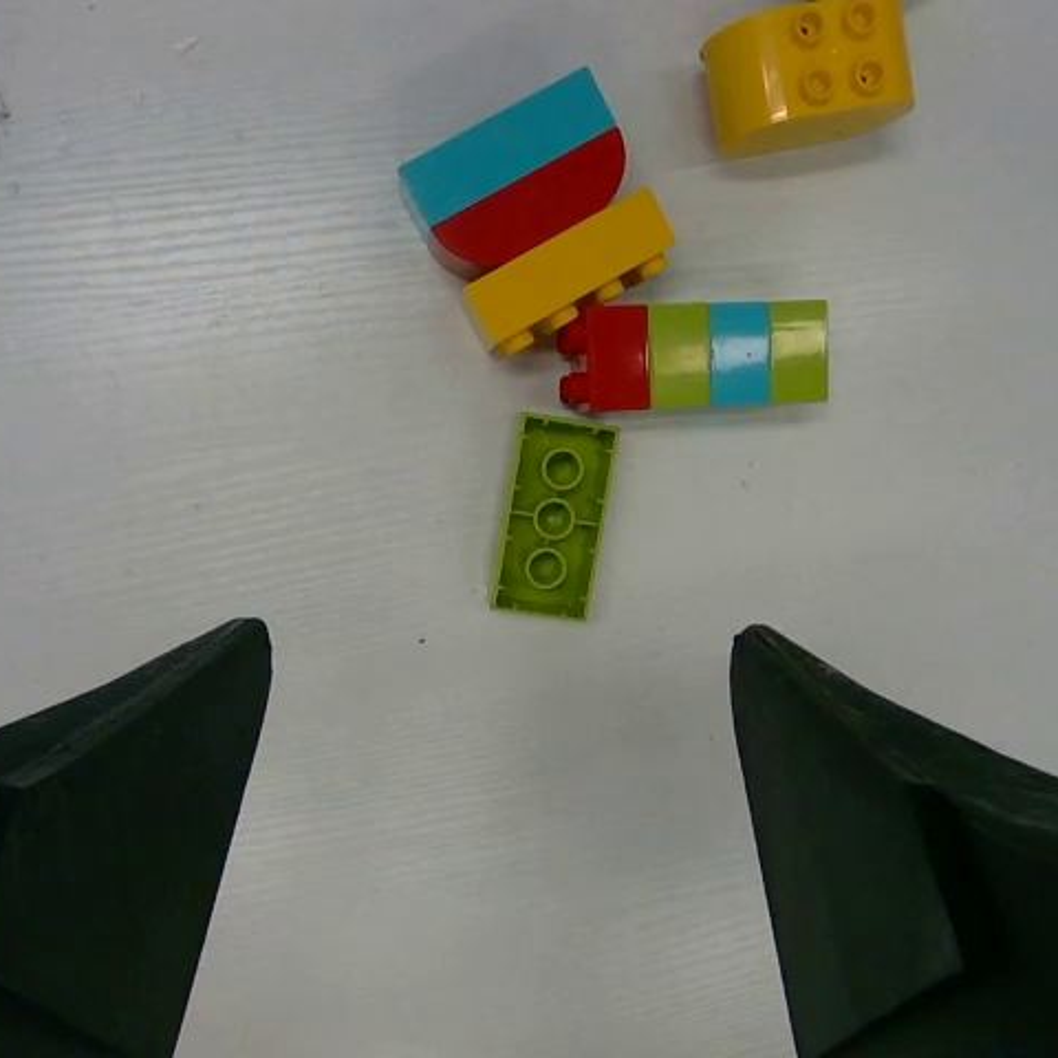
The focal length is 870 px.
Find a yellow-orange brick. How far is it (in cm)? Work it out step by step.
Pixel: (571, 270)
Opposite edges: (474, 330), (666, 222)
Size in the image = √((666 - 474)² + (330 - 222)²) = 220 px
Physical size ≈ 6.5 cm
Distance = focal length × physical size / size in the image = 870 × 6.5 / 220 = 25.7 cm
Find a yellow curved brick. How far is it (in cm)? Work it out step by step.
Pixel: (807, 71)
Opposite edges: (705, 92), (909, 58)
Size in the image = √((909 - 705)² + (92 - 58)²) = 207 px
Physical size ≈ 6.0 cm
Distance = focal length × physical size / size in the image = 870 × 6.0 / 207 = 25.2 cm
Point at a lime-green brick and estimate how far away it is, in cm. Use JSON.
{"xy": [556, 512], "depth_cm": 28.0}
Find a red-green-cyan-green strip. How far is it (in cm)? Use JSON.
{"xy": [699, 358], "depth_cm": 26.0}
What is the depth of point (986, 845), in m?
0.066
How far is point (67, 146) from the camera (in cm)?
25.9
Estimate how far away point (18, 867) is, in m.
0.077
